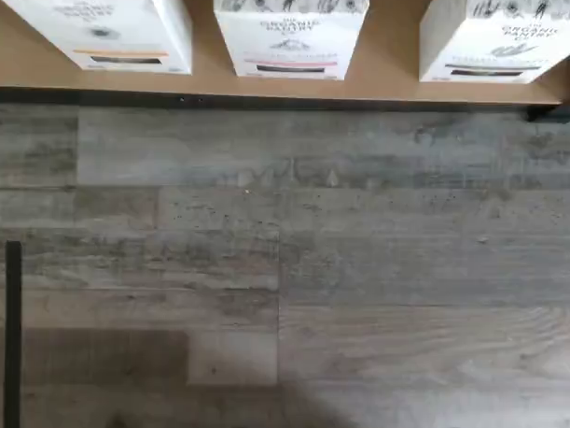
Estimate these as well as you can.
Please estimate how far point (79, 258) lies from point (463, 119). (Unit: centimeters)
49.7 cm.
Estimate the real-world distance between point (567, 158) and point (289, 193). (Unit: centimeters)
34.4 cm.
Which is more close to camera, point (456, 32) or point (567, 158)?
Point (456, 32).
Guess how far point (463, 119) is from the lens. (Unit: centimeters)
69.4 cm.
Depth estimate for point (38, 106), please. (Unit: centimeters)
69.7 cm.
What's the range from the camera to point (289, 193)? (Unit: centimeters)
68.8 cm.
